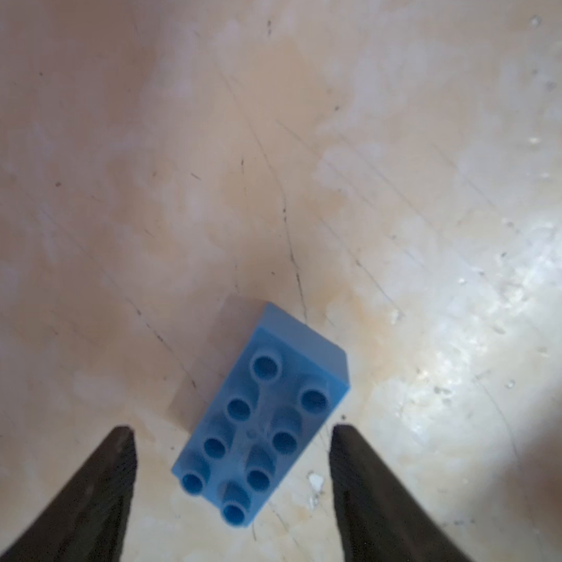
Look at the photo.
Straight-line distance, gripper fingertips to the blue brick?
0.7 inches
